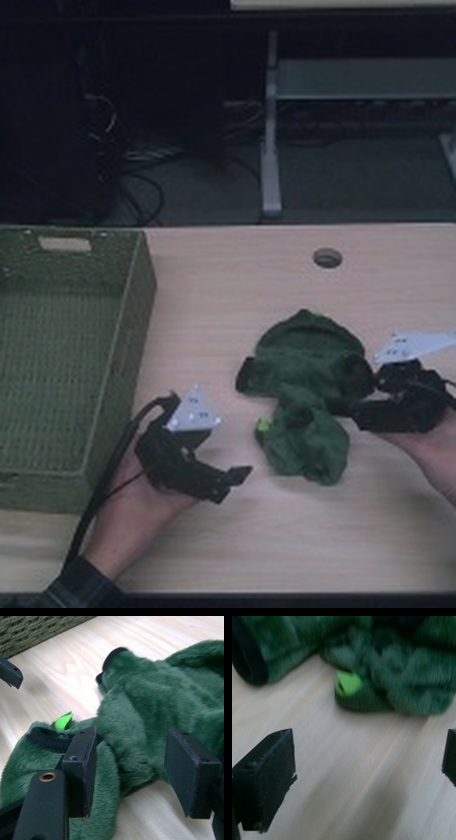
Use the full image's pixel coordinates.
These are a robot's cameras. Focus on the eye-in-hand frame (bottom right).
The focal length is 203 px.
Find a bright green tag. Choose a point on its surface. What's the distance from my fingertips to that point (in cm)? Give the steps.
Where the fingertips would meet: at (368, 741), depth ≈ 11.4 cm
Bright green tag: at (347, 684), depth ≈ 14.2 cm
Forward = object depth - fingertip depth = 14.2 - 11.4 = 2.8 cm
Right of the fingertips ≈ -1.3 cm
Down from the fingertips ≈ -3.8 cm
Distance = √(forward² + right² + down²) = √(2.8² + (-1.3)² + (-3.8)²) = 4.9 cm
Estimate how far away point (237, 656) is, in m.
0.15
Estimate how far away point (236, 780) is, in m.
0.06
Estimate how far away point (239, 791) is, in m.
0.06
